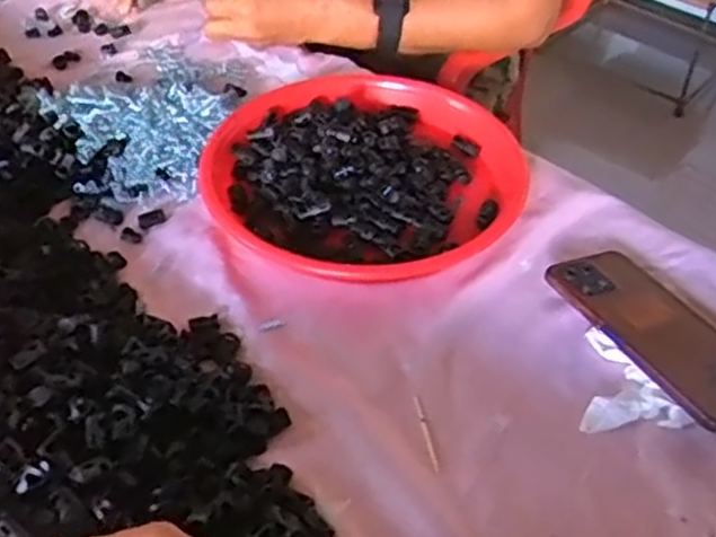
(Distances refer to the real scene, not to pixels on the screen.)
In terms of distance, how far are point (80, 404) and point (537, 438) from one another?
0.265 m

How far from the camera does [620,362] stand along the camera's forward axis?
0.489 m

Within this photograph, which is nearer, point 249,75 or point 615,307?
point 615,307

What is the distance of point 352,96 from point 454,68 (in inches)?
6.84

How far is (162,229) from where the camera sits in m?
0.578

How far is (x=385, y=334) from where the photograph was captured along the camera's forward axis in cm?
49.6

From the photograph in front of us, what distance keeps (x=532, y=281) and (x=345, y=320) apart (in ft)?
0.478

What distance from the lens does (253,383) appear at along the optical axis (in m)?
0.480

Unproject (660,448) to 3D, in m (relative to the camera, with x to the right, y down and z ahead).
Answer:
(0.185, 0.110, 0.452)

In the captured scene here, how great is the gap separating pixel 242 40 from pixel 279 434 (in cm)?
46.1

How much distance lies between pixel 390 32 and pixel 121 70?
0.872ft

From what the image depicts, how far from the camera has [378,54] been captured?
30.96 inches

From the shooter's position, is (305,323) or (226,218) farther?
(226,218)

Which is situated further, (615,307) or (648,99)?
(648,99)

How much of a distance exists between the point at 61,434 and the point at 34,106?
1.076 ft

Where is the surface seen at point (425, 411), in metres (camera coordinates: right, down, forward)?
(0.042, 0.089, 0.466)

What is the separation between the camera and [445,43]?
787 millimetres

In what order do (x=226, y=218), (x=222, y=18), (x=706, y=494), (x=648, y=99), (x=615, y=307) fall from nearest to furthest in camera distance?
(x=706, y=494) → (x=615, y=307) → (x=226, y=218) → (x=222, y=18) → (x=648, y=99)

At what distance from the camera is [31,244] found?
56.0 cm

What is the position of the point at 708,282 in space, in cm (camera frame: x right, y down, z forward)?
(26.4, 1.1, 55.3)

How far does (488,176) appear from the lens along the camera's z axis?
0.634m

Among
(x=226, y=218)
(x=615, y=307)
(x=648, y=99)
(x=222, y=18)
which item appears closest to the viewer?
(x=615, y=307)

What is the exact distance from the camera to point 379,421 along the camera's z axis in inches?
18.03
